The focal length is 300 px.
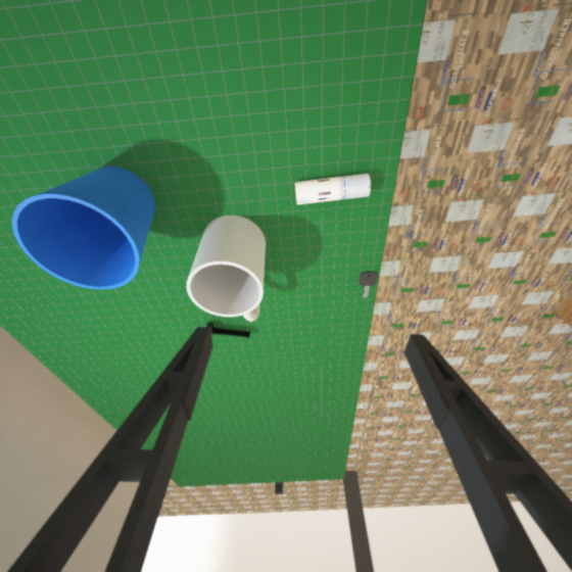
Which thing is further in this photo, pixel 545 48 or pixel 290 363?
pixel 545 48

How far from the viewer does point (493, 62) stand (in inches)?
28.41

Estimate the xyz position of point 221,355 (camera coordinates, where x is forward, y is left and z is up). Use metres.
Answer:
(0.487, 0.107, -0.115)

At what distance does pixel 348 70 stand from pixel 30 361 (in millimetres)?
781

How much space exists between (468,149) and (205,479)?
1265 millimetres

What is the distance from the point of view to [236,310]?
12.06 inches

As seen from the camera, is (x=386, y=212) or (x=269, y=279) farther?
(x=269, y=279)

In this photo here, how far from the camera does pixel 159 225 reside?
0.32 meters

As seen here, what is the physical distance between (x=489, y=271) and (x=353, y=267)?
42.31 inches

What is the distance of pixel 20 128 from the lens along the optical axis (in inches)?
10.12

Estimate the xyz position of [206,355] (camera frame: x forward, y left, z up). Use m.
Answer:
(0.107, 0.029, -0.025)

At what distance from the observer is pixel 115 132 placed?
0.26 m

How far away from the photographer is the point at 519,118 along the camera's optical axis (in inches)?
31.72

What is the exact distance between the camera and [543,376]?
1.71 meters

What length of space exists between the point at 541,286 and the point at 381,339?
68.4cm

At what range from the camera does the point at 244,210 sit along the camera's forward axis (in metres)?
0.31

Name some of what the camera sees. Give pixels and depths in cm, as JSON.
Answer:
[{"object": "bolt", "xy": [228, 331], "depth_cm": 42.4}, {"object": "mug", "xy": [228, 281], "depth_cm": 33.9}, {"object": "cup", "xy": [85, 232], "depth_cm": 28.6}, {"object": "battery", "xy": [333, 189], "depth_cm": 27.9}, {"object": "key", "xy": [368, 281], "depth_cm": 38.0}]

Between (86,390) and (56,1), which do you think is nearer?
(56,1)
